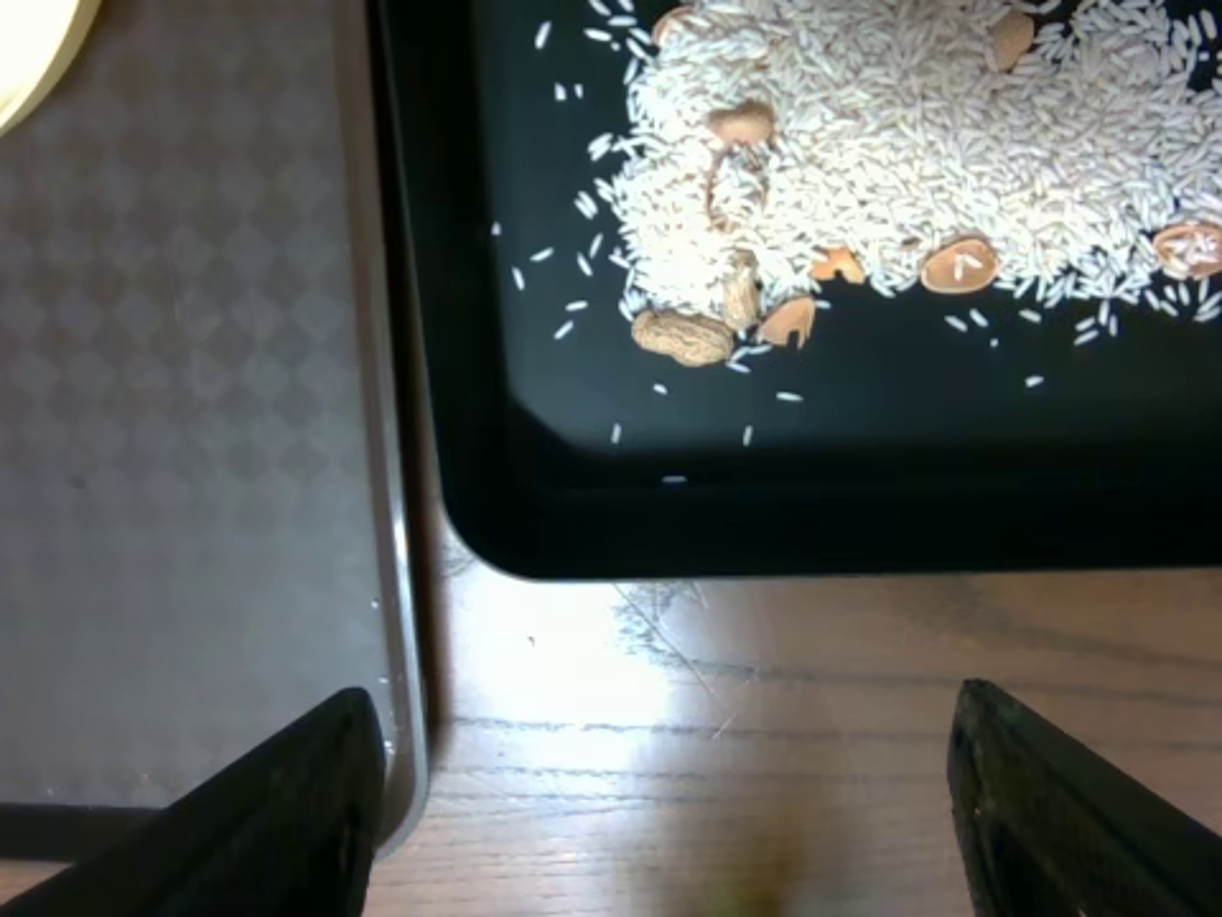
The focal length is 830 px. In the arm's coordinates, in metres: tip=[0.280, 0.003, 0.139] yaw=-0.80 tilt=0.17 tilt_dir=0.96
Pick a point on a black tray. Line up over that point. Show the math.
Black tray: at (1162, 462)
Where the gripper would land: (669, 443)
Gap right in the picture ≈ 0.141 m
Gap up in the picture ≈ -0.003 m
Picture right, in the arm's axes = (cos(yaw), sin(yaw)) = (cos(-0.80), sin(-0.80)) = (0.697, -0.717)
Picture up, in the arm's axes = (-sin(yaw), cos(yaw)) = (0.717, 0.697)
Move = gap right × picture right + gap up × picture up = 0.141 × (0.697, -0.717) + (-0.003) × (0.717, 0.697) = (0.096, -0.103) m
New position = tip + move = (0.280, 0.003) + (0.096, -0.103) = (0.376, -0.100) m
Distance to move = √(0.096² + (-0.103)²) = 0.141 m
Lined up before the move (within 0.02 m)? 0.141 ≥ 0.02, so no
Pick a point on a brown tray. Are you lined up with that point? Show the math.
Brown tray: at (128, 584)
Where the gripper would land: (669, 443)
Gap right in the picture ≈ -0.172 m
Gap up in the picture ≈ -0.051 m
Picture right, in the arm's axes = (cos(yaw), sin(yaw)) = (cos(-0.80), sin(-0.80)) = (0.697, -0.717)
Picture up, in the arm's axes = (-sin(yaw), cos(yaw)) = (0.717, 0.697)
Move = gap right × picture right + gap up × picture up = -0.172 × (0.697, -0.717) + (-0.051) × (0.717, 0.697) = (-0.156, 0.088) m
New position = tip + move = (0.280, 0.003) + (-0.156, 0.088) = (0.124, 0.091) m
Distance to move = √((-0.156)² + 0.088²) = 0.179 m
Lined up (within 0.02 m)? 0.179 ≥ 0.02, so no
